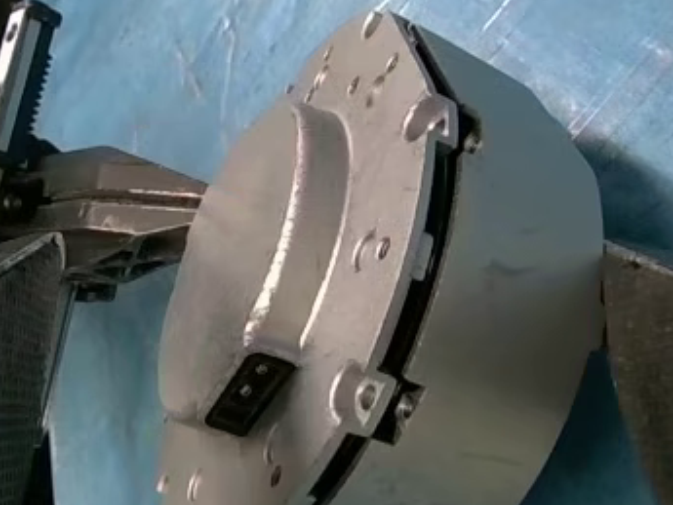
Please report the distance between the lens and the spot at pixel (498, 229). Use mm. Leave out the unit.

94

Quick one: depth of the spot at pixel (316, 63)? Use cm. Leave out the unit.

13.2

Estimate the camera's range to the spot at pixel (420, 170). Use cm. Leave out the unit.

9.0

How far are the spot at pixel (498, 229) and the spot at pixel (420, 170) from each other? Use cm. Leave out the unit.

1.2

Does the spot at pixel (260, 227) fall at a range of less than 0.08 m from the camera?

nope

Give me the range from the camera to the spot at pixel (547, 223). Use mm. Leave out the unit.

98

